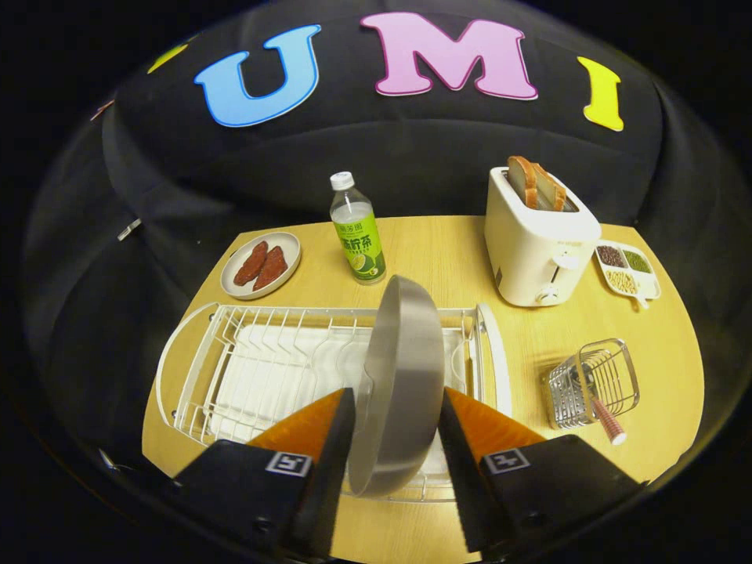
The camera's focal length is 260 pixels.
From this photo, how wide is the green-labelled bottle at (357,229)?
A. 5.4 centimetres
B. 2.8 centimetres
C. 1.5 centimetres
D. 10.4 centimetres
A
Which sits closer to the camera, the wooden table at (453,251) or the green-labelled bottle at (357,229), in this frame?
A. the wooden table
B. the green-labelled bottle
B
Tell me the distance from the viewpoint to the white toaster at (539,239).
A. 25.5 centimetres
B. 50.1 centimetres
A
